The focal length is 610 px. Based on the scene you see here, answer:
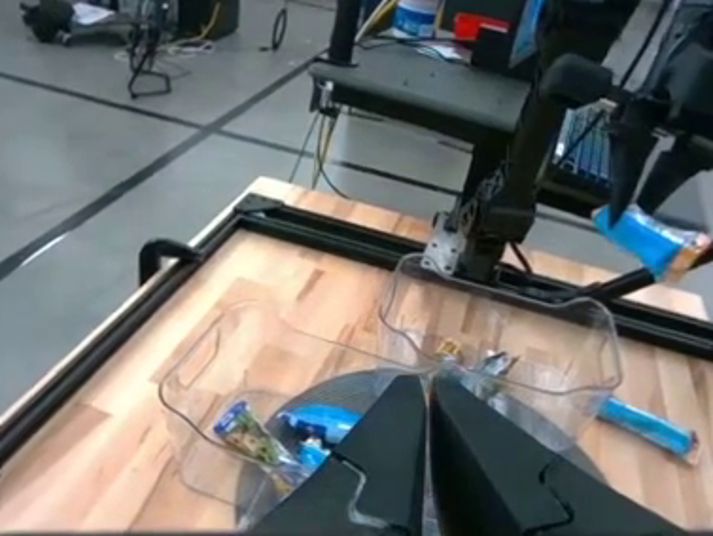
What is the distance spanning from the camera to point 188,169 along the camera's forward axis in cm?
289.1

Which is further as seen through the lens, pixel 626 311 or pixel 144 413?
pixel 626 311

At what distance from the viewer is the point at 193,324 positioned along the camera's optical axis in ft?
2.350

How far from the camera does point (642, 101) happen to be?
41.2 cm

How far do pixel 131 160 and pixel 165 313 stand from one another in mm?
2401

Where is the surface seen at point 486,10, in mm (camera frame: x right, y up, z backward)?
(286, 563, -1359)

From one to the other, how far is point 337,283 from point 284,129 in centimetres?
272.1

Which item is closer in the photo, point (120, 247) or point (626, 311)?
point (626, 311)

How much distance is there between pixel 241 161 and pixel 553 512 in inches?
121.18

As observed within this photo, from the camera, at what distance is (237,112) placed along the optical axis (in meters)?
3.530

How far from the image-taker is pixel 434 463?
91mm

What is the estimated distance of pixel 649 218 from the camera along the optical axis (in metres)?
0.429

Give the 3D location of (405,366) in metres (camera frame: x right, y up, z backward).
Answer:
(0.057, -0.115, -0.707)

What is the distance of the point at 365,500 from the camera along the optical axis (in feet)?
0.205

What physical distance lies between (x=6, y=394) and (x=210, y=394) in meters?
1.361

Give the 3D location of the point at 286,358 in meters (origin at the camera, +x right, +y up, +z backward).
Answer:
(-0.079, -0.103, -0.688)

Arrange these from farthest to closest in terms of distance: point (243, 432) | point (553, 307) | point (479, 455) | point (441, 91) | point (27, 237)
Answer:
point (27, 237), point (441, 91), point (553, 307), point (243, 432), point (479, 455)

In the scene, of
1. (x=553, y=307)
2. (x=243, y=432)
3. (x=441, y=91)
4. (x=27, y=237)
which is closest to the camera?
(x=243, y=432)

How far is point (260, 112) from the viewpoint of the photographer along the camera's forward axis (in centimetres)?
356.5

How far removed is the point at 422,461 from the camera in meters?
0.074

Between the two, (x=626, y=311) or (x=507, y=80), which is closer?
(x=626, y=311)

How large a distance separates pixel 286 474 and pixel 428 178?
2740mm

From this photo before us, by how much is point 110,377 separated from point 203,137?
2745mm
